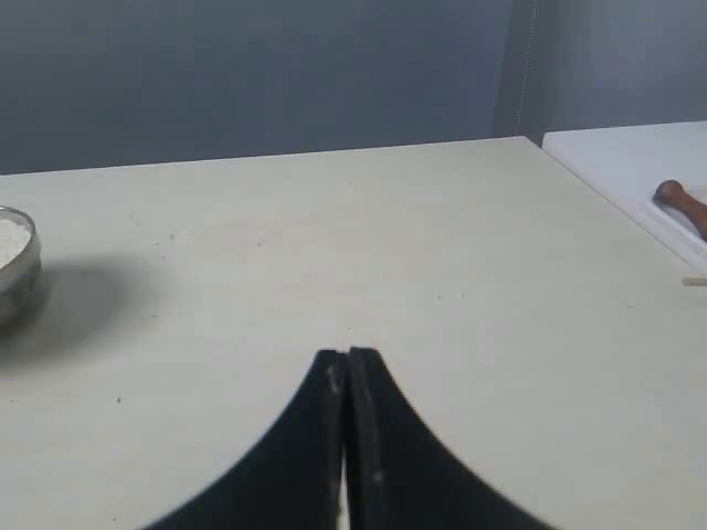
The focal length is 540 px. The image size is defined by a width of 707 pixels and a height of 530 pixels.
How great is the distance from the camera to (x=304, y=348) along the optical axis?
388 millimetres

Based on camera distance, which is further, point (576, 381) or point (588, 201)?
point (588, 201)

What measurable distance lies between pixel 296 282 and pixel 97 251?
19.1 centimetres

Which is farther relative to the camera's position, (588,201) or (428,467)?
(588,201)

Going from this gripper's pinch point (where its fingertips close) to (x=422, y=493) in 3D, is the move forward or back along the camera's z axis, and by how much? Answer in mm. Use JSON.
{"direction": "back", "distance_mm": 54}

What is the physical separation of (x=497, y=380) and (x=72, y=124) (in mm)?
756

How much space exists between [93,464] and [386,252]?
0.919 feet

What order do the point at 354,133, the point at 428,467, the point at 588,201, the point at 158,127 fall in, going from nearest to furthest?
the point at 428,467, the point at 588,201, the point at 158,127, the point at 354,133

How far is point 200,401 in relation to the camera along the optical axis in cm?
34.8

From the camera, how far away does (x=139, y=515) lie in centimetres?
28.4

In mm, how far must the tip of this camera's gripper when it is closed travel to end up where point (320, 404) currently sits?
31

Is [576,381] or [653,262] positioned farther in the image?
[653,262]

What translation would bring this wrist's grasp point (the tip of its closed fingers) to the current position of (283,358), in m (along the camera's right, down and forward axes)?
(-0.047, 0.049, 0.260)

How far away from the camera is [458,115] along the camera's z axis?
39.71 inches

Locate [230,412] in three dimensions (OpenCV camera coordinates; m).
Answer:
(-0.075, 0.106, 0.340)

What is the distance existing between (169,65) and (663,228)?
27.41 inches

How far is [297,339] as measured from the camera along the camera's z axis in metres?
0.395

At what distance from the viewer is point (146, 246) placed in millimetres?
505

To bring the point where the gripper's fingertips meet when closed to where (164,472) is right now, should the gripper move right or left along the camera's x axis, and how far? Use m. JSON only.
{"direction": "left", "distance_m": 0.104}

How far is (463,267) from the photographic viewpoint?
0.472 meters

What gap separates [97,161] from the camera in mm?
875

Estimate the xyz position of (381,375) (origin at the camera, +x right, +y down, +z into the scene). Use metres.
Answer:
(0.006, 0.025, 0.102)

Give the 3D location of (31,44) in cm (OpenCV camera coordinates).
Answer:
(-44.9, -27.7, 77.1)

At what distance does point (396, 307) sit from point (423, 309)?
0.071ft

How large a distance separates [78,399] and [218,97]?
24.35 inches

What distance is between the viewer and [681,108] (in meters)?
0.924

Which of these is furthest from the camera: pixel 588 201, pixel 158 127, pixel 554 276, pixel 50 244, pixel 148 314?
pixel 158 127
